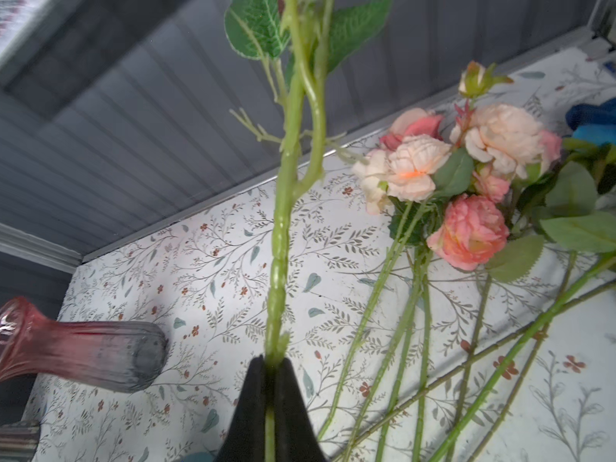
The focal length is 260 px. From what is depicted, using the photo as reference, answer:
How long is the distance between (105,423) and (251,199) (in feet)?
1.456

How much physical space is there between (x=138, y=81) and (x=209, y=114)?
108mm

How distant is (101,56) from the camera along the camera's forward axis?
1.030 feet

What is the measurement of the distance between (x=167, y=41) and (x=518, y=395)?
0.520 meters

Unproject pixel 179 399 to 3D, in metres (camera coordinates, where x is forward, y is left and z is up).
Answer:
(0.372, 0.195, -0.238)

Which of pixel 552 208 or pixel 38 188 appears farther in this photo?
pixel 38 188

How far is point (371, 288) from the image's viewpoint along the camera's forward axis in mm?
338

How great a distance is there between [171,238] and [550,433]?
59.4 centimetres

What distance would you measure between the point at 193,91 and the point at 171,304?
0.349 m

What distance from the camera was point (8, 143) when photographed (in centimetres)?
39.4

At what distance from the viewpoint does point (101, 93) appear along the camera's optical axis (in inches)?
13.88

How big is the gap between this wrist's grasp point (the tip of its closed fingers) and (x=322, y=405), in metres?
0.249

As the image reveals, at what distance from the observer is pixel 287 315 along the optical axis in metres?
0.365

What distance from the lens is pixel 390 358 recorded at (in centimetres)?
29.1

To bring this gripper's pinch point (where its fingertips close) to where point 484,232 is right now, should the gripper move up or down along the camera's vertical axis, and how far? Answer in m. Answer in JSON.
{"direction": "up", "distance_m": 0.048}

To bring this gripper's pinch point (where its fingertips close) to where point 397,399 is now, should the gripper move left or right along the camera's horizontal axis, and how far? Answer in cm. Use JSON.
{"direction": "right", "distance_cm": 10.1}

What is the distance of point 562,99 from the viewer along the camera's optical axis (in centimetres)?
34.7

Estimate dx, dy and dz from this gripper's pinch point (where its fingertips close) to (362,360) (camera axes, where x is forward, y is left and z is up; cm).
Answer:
(21.4, -7.2, -8.8)

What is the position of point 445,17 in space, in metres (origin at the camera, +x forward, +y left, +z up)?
(0.347, -0.169, 0.250)

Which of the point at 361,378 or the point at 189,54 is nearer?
the point at 361,378

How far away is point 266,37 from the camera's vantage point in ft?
0.307

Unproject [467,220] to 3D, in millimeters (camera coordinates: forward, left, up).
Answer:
(271, -149, 10)

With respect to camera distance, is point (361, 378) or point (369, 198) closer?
point (361, 378)

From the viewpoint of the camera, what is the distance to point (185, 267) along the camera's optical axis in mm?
483

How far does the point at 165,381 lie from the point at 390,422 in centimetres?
33.9
